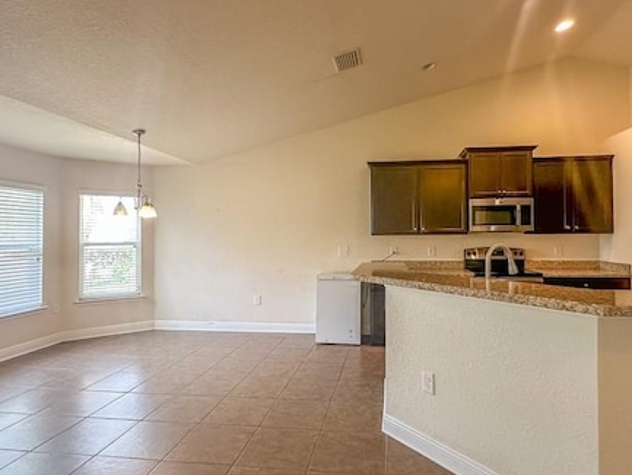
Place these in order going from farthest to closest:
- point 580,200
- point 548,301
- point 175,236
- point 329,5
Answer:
point 175,236 → point 580,200 → point 329,5 → point 548,301

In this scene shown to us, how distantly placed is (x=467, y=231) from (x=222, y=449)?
3570mm

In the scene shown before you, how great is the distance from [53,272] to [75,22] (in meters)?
3.96

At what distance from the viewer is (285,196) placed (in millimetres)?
5460

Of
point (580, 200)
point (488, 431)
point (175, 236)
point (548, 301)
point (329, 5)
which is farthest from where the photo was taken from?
point (175, 236)

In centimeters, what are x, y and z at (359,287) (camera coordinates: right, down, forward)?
(56, 61, 485)

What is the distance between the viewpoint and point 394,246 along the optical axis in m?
5.18

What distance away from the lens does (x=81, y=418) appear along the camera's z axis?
3093 mm

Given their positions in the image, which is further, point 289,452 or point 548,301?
point 289,452

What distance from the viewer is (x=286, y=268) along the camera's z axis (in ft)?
18.0

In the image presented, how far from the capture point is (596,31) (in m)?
4.04

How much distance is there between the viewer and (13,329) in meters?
4.75

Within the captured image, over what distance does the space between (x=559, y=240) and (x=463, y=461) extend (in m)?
3.72

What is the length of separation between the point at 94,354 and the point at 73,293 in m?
1.10

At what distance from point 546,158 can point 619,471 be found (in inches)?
153

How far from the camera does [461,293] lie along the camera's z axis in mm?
1981

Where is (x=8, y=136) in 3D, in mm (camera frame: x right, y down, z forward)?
(-3096, -1028, 4186)

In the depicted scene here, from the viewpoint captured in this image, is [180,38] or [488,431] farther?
[180,38]

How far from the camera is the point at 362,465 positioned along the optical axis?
2.32 metres

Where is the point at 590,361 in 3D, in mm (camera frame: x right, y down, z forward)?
(1169, 526, 1592)

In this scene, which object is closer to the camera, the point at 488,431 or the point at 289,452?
the point at 488,431

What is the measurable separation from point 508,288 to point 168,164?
196 inches

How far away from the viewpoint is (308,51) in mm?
2984
